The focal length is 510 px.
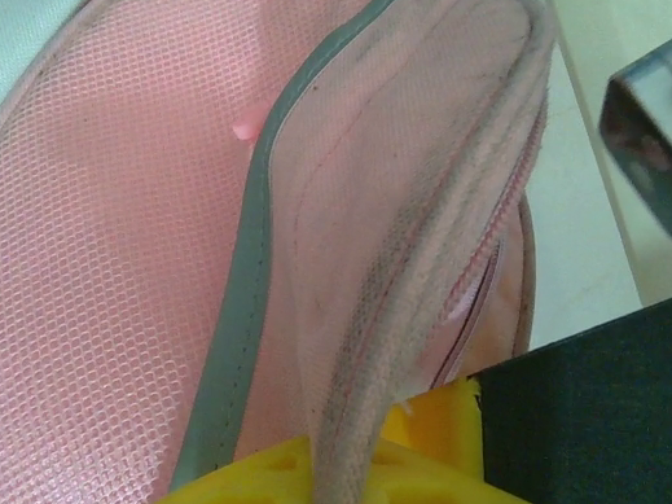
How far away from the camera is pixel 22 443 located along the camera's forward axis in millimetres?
122

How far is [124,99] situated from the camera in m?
0.151

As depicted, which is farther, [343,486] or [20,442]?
[20,442]

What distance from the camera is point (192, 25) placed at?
16.0cm

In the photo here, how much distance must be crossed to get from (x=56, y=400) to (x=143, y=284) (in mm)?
37

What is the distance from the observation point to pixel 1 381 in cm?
12.6

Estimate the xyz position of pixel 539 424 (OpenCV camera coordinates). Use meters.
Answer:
(0.031, 0.026, 0.077)

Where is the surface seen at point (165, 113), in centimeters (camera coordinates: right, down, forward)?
(-5.2, -4.2, 15.4)

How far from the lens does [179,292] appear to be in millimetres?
140

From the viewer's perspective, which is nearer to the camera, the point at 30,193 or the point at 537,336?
the point at 30,193

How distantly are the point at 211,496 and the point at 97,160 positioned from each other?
0.111m

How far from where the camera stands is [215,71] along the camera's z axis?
0.160 m

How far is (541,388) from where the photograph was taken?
78mm

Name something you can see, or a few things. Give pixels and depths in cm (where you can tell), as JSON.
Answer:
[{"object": "pink backpack", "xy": [80, 288], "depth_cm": 13.4}, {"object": "grey trim strip", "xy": [250, 222]}, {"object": "black panel", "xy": [610, 443], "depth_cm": 7.2}]

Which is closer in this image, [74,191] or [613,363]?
[613,363]

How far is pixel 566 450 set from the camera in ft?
0.242

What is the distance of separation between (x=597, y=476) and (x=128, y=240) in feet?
0.406
